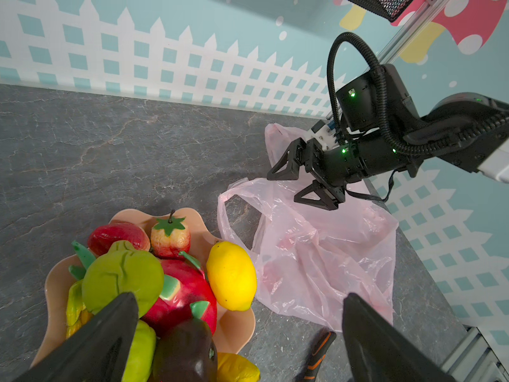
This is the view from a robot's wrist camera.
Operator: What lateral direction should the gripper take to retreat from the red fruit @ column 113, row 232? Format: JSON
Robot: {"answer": "right"}
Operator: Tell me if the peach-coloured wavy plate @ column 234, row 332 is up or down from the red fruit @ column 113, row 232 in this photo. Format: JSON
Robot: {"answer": "down"}
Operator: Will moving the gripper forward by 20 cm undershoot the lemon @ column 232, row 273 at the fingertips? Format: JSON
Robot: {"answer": false}
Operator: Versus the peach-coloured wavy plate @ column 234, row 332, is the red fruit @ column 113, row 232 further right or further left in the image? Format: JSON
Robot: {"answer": "left"}
